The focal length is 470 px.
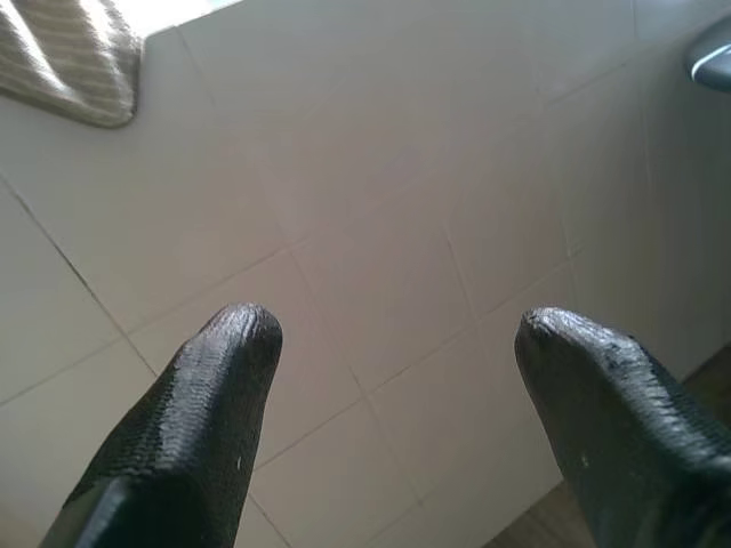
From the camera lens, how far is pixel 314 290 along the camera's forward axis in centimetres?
50.1

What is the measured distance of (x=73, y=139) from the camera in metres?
0.369

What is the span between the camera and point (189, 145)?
15.92 inches

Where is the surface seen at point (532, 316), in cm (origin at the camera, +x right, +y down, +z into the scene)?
(3.4, 0.9, 9.7)

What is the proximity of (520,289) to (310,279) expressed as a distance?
0.303m

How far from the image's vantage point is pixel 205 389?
2.62 inches

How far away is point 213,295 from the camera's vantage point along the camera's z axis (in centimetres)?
45.6

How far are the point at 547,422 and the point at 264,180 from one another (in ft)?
1.292

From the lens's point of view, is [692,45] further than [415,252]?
Yes

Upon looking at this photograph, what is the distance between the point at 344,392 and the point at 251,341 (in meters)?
0.494

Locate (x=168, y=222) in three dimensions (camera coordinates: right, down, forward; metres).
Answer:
(-0.181, -0.047, 0.418)

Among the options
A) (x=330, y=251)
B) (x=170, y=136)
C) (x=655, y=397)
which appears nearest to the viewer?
(x=655, y=397)

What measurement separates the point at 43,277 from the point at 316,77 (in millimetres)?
298

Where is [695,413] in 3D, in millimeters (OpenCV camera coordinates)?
(43, 18, 61)

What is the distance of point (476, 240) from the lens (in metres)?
0.574

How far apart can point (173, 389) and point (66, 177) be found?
1.278 feet

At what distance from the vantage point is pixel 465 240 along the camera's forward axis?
56.6 centimetres

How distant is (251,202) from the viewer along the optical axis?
44.3cm

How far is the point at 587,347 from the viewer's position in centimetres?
7.7

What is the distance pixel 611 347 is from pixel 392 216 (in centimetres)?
44.5

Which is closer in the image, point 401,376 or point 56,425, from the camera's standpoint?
point 56,425

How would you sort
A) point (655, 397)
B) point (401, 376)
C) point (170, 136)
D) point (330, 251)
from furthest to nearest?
1. point (401, 376)
2. point (330, 251)
3. point (170, 136)
4. point (655, 397)

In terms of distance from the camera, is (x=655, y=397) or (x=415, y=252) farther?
(x=415, y=252)
